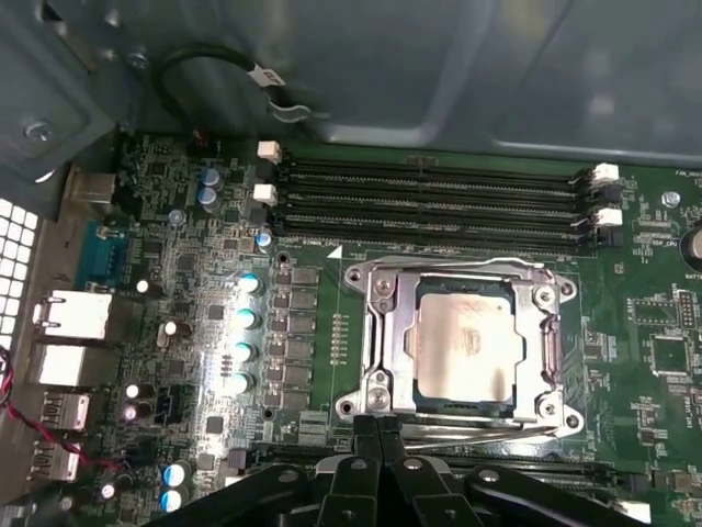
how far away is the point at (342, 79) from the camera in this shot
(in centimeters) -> 16.7
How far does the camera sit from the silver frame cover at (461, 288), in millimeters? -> 189
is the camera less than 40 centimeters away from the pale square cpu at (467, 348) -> yes
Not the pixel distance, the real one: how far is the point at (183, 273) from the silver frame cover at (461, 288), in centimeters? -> 12.1
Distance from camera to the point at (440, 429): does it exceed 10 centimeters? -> yes
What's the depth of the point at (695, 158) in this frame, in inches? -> 7.9
